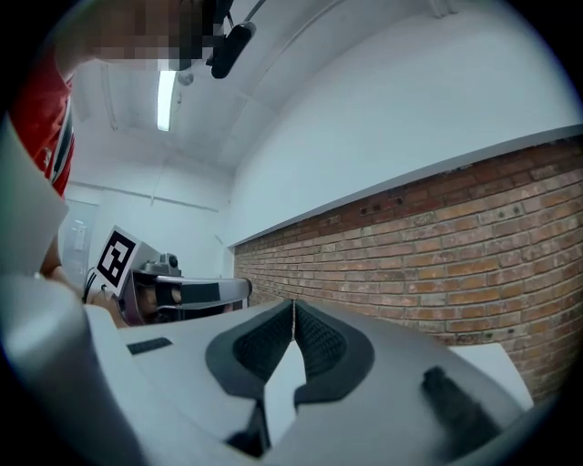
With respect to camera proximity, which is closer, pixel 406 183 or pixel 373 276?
pixel 406 183

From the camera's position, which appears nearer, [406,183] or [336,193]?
[406,183]

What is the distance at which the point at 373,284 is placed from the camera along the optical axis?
617 millimetres

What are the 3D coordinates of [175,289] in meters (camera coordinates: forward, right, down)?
(0.109, -0.120, 0.059)

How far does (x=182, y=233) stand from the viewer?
2.074 meters

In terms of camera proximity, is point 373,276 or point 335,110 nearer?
point 373,276

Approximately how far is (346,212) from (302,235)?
405mm

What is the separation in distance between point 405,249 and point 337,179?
1.656 ft

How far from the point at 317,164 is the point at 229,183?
257.6 cm

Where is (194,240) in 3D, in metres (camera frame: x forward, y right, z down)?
(2.184, -1.779, 0.146)

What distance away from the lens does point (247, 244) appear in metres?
2.006

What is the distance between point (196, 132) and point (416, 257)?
325.5cm

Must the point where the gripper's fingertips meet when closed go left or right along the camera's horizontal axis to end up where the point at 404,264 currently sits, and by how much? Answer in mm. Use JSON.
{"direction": "right", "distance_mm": 520}

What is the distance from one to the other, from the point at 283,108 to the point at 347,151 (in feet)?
5.142

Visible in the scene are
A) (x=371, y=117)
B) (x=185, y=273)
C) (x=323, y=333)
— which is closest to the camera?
(x=323, y=333)

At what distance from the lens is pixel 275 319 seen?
78mm

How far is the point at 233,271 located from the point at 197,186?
6.084 ft

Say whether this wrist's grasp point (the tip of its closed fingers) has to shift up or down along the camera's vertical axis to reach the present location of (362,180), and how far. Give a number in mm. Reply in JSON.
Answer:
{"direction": "up", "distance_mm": 308}

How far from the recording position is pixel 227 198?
8.918ft

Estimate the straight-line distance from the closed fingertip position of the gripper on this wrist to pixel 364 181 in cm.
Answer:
67.6

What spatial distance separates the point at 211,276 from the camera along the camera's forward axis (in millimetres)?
2235

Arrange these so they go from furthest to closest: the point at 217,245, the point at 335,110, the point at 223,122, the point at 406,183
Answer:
the point at 217,245, the point at 223,122, the point at 335,110, the point at 406,183

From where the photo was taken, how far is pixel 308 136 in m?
0.989

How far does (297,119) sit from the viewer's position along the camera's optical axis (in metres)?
1.175

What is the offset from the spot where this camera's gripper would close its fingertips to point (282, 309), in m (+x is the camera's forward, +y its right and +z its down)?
(-0.017, 0.000, 0.002)

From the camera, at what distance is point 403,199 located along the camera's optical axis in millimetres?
562

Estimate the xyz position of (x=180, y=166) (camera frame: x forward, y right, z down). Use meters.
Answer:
(2.181, -2.276, -1.358)
